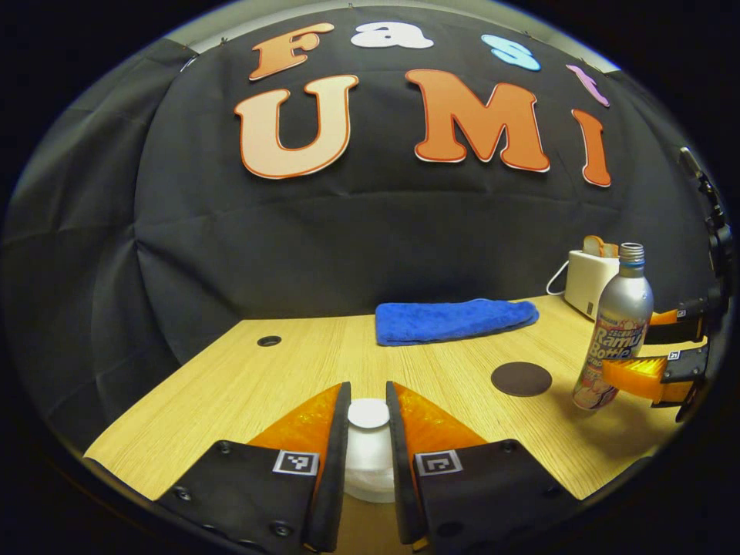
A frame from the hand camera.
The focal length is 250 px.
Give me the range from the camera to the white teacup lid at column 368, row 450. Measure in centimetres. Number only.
8.7
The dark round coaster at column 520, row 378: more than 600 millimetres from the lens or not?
No.
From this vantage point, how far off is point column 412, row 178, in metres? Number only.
0.499
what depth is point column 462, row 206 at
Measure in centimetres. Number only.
51.3
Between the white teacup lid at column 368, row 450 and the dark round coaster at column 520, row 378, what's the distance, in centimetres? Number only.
29.4
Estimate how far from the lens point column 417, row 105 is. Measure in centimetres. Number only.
43.1
